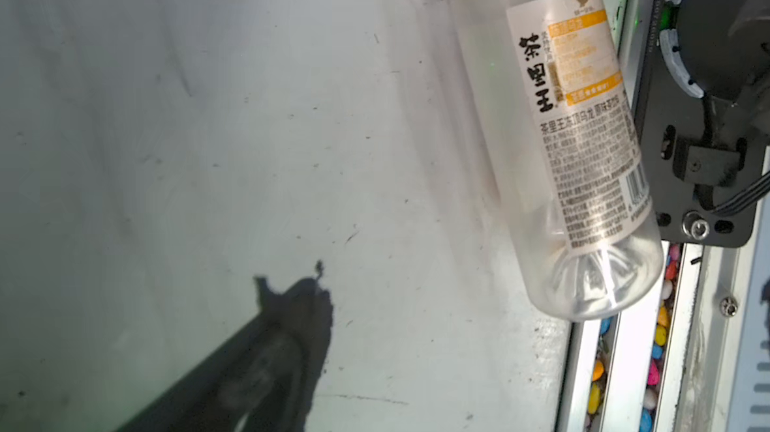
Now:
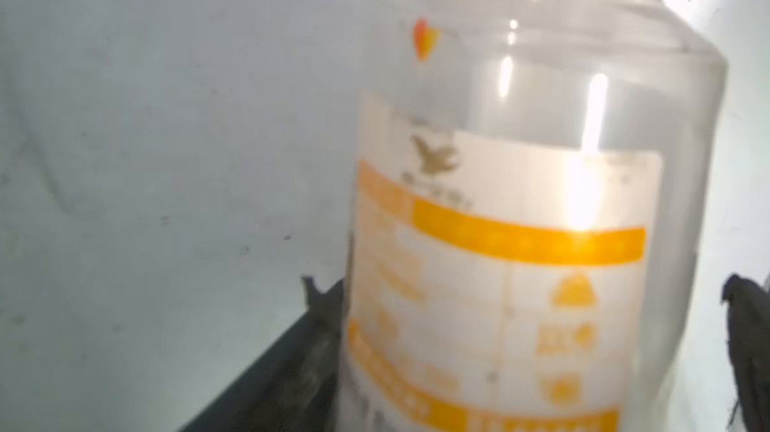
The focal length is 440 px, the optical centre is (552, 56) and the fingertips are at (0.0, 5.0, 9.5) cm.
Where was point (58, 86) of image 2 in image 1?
[192, 25]
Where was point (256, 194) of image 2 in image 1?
[301, 84]
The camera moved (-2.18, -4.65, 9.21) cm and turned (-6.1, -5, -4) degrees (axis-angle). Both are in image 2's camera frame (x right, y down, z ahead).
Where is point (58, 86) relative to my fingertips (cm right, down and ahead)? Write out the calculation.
Same point in image 1: (192, 25)
Lens distortion: small
With the camera's turn undone = (192, 25) rotated by (6.1, 5, 4) degrees = (251, -42)
Shift in x = 251 - 58 = 193 px
Pixels from centre = 251 - 552 = -301 px
Depth = (focal length * move right - pixels from centre * move ahead) / shift = (440 * (-2.18) - (-301) * 9.21) / 193 = (-959.2 - (-2772.21)) / 193 = 1813.01 / 193 = 9.4 cm
Right of the camera = (x - centre x) * depth / focal length = (58 - 552) * 9.4 / 440 = -10.6 cm
Down from the camera = (y - centre y) * depth / focal length = (86 - 56) * 9.4 / 440 = 0.6 cm
From the fingertips = (right, down, depth) - fingertips = (-10.6, 0.6, 9.4) - (0.0, 5.0, 9.5) = (-10.6, -4.4, -0.1) cm
If I closed now, would that point be between the fingertips? no
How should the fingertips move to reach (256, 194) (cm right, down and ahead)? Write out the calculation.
Same point in image 1: (301, 84)
Lens distortion: small
With the camera's turn undone = (301, 84) rotated by (6.1, 5, 4) degrees = (350, 21)
Shift in y = 21 - 194 = -173 px
Pixels from centre = 21 - 56 = -35 px
Depth = (focal length * move down - pixels from centre * move ahead) / shift = (440 * (-4.65) - (-35) * 9.21) / (-173) = (-2046 - (-322.35)) / (-173) = -1723.65 / (-173) = 10.0 cm
Right of the camera = (x - centre x) * depth / focal length = (256 - 552) * 10.0 / 440 = -6.7 cm
Down from the camera = (y - centre y) * depth / focal length = (194 - 56) * 10.0 / 440 = 3.1 cm
From the fingertips = (right, down, depth) - fingertips = (-6.7, 3.1, 10.0) - (0.0, 5.0, 9.5) = (-6.7, -1.9, 0.5) cm
If I closed now, would that point be between the fingertips? no
